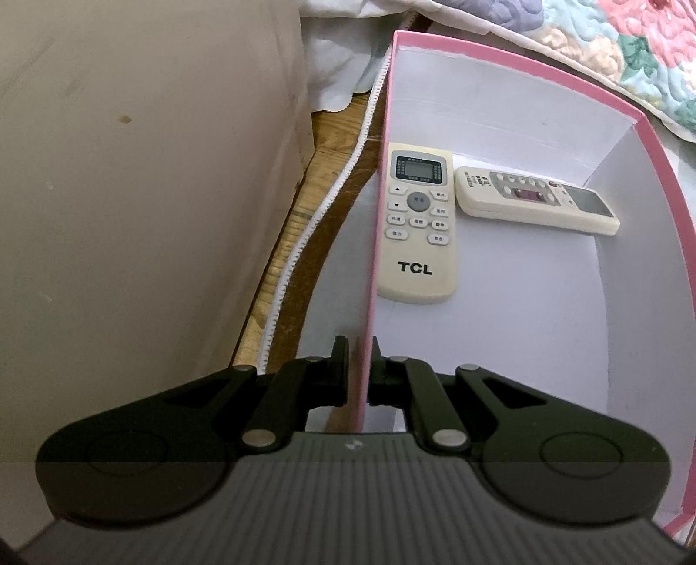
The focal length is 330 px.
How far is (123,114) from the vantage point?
0.067 meters

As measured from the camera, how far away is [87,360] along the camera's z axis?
0.075 meters

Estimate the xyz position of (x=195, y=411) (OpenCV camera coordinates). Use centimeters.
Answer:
(-3.8, 3.4, 6.6)

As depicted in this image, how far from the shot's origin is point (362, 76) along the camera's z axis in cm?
26.2

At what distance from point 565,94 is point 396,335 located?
8.04 inches

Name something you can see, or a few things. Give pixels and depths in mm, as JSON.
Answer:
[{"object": "pink box", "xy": [587, 94], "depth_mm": 161}, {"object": "cream TCL remote", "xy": [418, 225], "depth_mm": 207}]

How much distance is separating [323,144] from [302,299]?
133 millimetres

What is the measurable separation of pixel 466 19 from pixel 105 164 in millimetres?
247

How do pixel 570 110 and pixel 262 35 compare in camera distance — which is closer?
pixel 262 35

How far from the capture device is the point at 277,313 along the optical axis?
20.4 cm

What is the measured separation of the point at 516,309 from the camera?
8.09 inches

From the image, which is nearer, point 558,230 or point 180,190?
point 180,190

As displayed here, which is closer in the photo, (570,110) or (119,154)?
(119,154)

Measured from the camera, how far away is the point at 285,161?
0.196 metres

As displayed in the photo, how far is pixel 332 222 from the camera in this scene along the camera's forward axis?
22.7 centimetres

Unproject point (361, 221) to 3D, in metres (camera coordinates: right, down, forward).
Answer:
(0.005, -0.033, 0.225)

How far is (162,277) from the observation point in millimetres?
109

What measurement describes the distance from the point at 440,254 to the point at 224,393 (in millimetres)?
161
